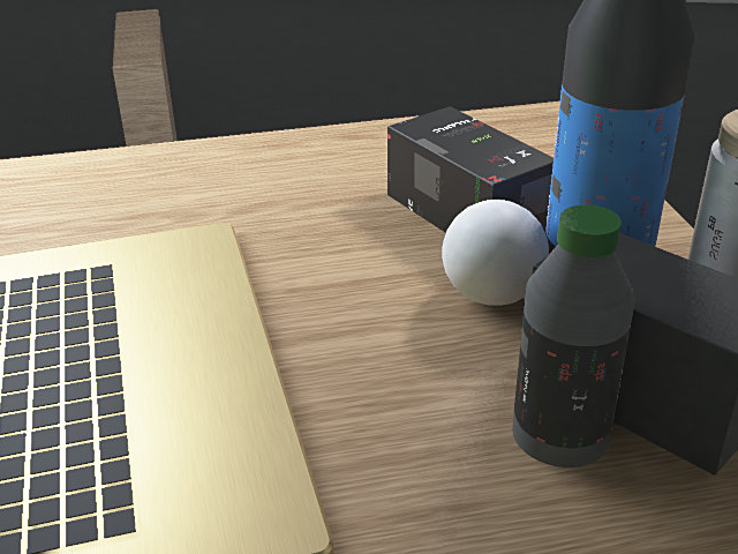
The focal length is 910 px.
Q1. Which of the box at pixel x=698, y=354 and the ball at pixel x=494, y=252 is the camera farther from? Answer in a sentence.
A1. Comparing the box at pixel x=698, y=354 with the ball at pixel x=494, y=252, the object at greater depth is the ball.

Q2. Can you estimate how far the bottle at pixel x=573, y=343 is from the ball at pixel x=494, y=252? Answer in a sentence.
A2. From the ball at pixel x=494, y=252 to the bottle at pixel x=573, y=343 it is 14.3 centimeters.

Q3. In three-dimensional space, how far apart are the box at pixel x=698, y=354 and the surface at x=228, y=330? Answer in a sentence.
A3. The estimated distance from the surface at x=228, y=330 to the box at pixel x=698, y=354 is 29.4 centimeters.

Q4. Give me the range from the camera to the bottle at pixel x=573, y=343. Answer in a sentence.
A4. The distance from the camera to the bottle at pixel x=573, y=343 is 46.6 centimeters.

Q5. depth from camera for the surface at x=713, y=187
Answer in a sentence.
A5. The surface at x=713, y=187 sits 57.4 centimeters from the camera.

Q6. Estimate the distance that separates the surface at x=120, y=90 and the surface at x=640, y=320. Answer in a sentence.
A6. Taking depth into account, the surface at x=120, y=90 and the surface at x=640, y=320 are 166.6 centimeters apart.

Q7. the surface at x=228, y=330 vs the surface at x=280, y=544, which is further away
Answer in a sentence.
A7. Of the surface at x=228, y=330 and the surface at x=280, y=544, the one sitting further away is the surface at x=228, y=330.

